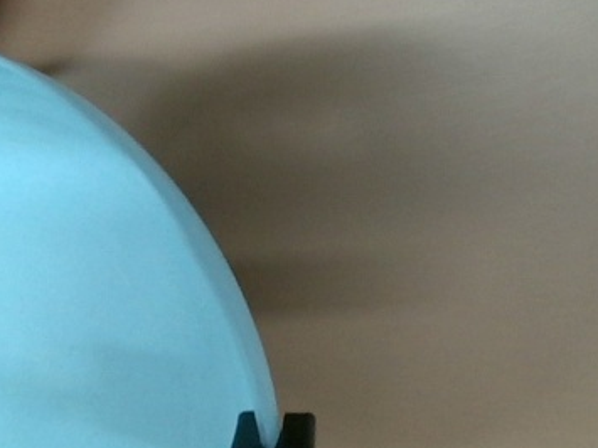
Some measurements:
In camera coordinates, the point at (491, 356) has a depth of 309 mm.
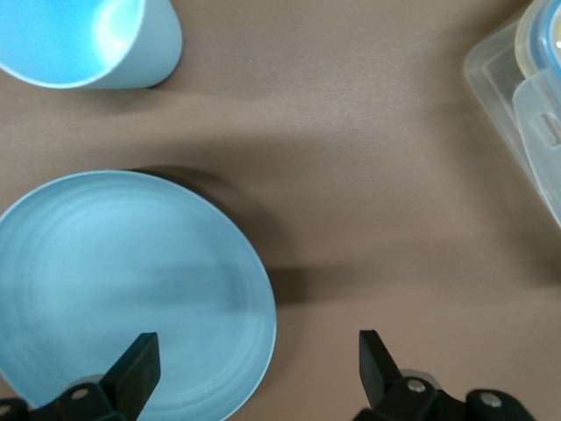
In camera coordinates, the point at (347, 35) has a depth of 207 mm.
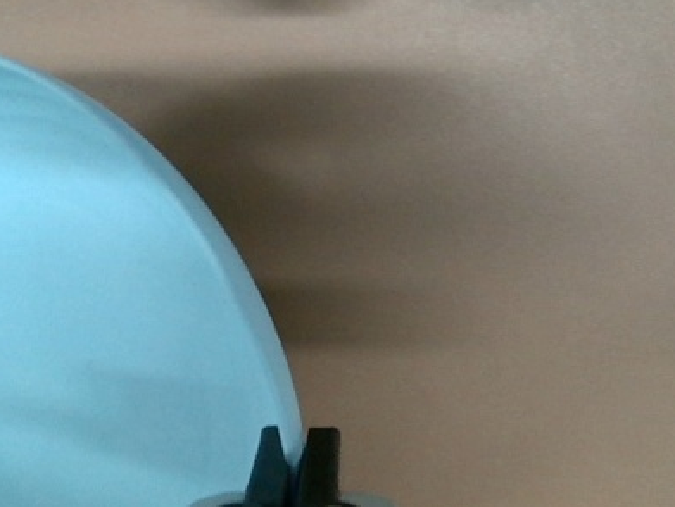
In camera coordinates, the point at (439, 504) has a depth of 308 mm.
